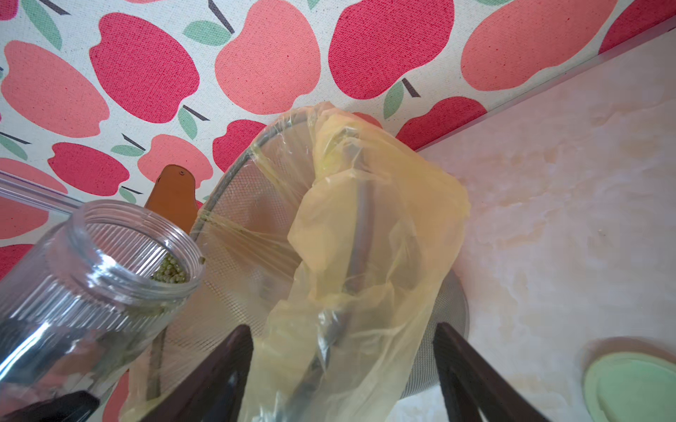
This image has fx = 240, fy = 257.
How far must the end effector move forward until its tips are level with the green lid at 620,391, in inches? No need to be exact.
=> 2
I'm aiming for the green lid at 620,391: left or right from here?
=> right
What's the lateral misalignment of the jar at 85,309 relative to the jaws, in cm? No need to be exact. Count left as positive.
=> 12
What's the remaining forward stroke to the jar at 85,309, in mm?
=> 12
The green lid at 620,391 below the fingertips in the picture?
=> yes
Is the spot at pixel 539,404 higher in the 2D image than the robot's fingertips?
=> no
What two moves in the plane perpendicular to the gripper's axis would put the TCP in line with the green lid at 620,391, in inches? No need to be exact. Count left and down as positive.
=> (-9, 5)
